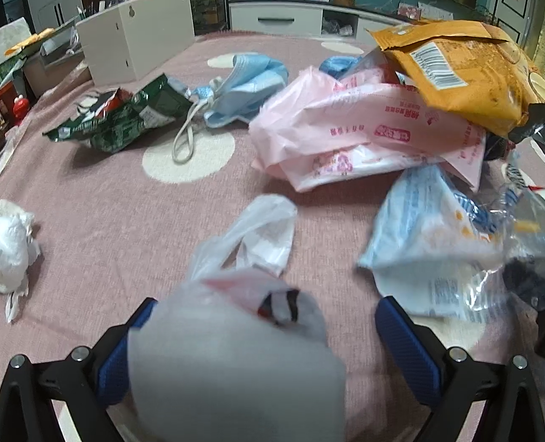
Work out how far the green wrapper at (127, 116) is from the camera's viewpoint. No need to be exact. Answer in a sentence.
The camera sees the green wrapper at (127, 116) at a depth of 17cm.
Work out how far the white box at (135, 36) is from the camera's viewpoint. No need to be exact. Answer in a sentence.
The camera sees the white box at (135, 36) at a depth of 24cm.
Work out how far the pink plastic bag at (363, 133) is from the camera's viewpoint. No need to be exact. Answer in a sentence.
The camera sees the pink plastic bag at (363, 133) at a depth of 12cm.
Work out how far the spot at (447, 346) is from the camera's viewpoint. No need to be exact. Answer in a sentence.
The camera sees the spot at (447, 346) at a depth of 10cm.
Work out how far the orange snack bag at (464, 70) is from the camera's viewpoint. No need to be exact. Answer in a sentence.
The camera sees the orange snack bag at (464, 70) at a depth of 9cm.
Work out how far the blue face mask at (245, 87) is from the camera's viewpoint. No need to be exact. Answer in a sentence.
The camera sees the blue face mask at (245, 87) at a depth of 17cm.
